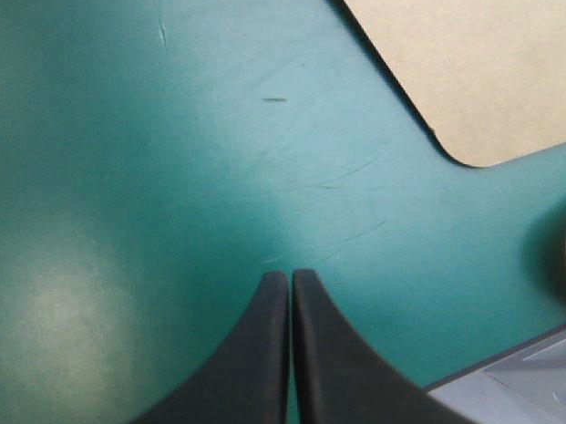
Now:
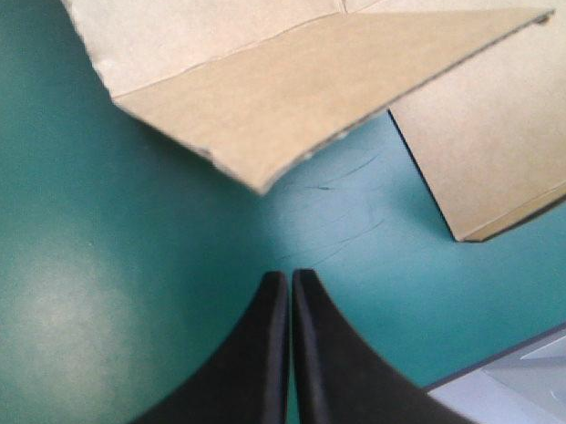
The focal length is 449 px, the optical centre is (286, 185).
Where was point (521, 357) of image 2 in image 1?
[524, 359]
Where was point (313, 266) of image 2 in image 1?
[315, 266]
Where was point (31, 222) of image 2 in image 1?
[34, 219]
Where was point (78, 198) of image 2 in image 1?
[81, 196]
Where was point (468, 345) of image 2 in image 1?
[469, 345]
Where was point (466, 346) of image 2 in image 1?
[467, 346]
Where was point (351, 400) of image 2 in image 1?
on the gripper
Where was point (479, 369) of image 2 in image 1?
[481, 370]
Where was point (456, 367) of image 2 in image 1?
[457, 367]
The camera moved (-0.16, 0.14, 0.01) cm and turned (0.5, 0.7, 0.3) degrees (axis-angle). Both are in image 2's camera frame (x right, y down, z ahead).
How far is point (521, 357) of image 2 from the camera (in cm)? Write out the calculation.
Same point in image 1: (524, 359)
Lens distortion: small
With the camera's turn undone = (524, 359) rotated by (-0.5, -0.7, -0.3) degrees = (519, 361)
Parallax in y = 361 - 357 = 4 px, too small to triangulate
Depth by eye ≈ 18.5 cm
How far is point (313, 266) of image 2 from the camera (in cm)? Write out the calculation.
Same point in image 1: (315, 266)
Lens distortion: small
With the camera's turn undone = (315, 266) rotated by (-0.5, -0.7, -0.3) degrees = (310, 270)
Parallax in y = 270 - 266 = 4 px, too small to triangulate
Depth by eye ≈ 18.0 cm
